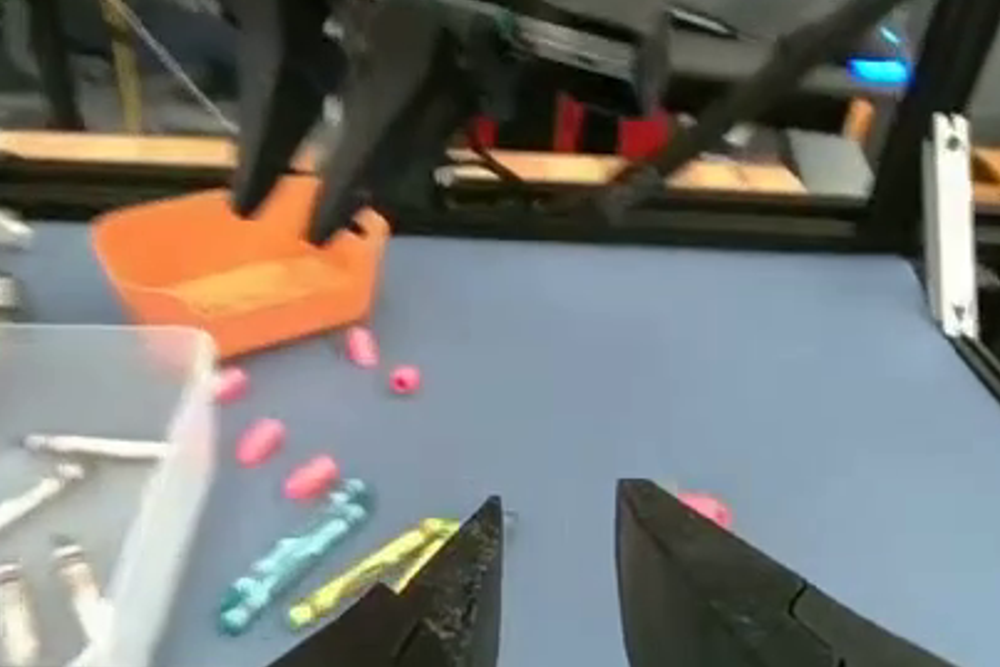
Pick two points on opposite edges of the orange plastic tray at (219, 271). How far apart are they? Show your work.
Physical size ≈ 15.0 cm
Opposite edges: (121, 294), (386, 239)
Apparent size = sqrt((386 - 121)^2 + (294 - 239)^2) = 271 px
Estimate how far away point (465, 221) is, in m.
0.593
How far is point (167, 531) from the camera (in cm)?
30.6
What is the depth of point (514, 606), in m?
0.333
